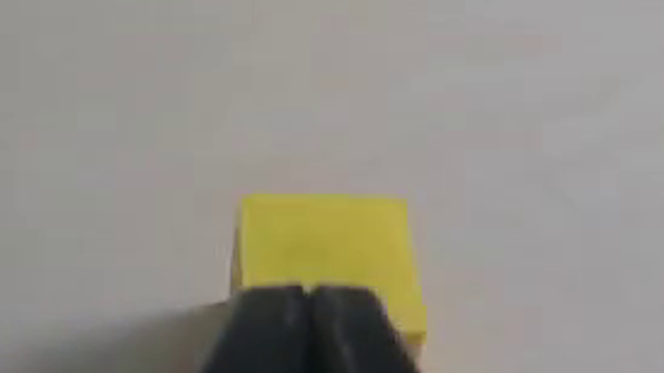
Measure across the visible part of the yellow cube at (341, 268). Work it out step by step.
Real size ≈ 6.3 cm
Opposite edges: (233, 257), (416, 276)
Size in the image = √((416 - 233)² + (276 - 257)²) = 184 px
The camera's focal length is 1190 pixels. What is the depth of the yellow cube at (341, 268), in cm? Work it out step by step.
Depth = focal length × real size / size in the image = 1190 × 6.3 / 184 = 40.7 cm
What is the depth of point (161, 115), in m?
0.541
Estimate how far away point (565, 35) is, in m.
0.620
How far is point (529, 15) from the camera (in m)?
0.630
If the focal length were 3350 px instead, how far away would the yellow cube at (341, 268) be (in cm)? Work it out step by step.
Depth = focal length × real size / size in the image = 3350 × 6.3 / 184 = 114.7 cm
